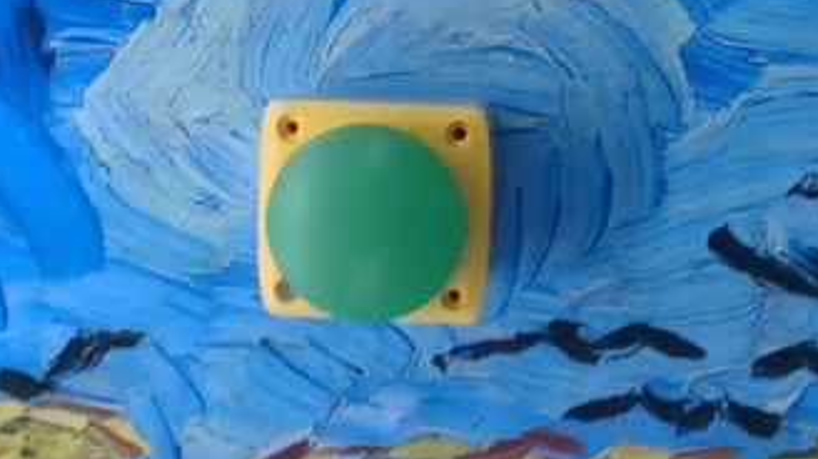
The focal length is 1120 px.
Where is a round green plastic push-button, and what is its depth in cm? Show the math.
Pixel: (365, 218)
Endpoints: (265, 223), (465, 223)
Size in pixels = 465 - 265 = 200 px
Physical size ≈ 5.9 cm
Depth = focal length * physical size / size in pixels = 1120 * 5.9 / 200 = 33.0 cm
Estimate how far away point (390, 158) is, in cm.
33.0
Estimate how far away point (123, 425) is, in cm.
43.5
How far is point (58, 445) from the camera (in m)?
0.437
